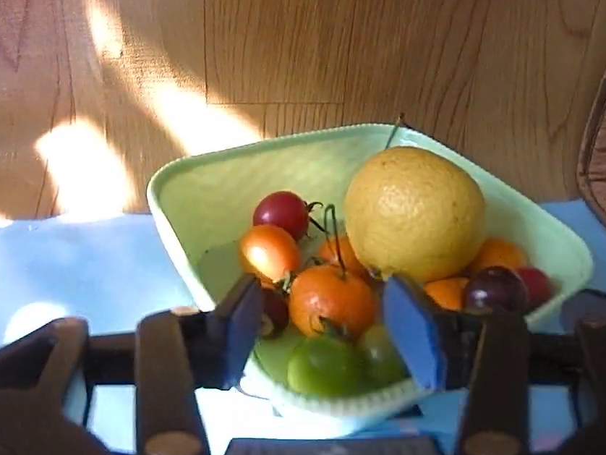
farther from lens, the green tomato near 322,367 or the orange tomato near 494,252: orange tomato
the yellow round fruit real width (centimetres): 6.3
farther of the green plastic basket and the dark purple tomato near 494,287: green plastic basket
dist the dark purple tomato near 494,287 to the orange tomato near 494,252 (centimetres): 5.3
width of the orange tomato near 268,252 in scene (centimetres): 2.8
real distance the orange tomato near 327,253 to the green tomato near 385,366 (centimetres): 9.3
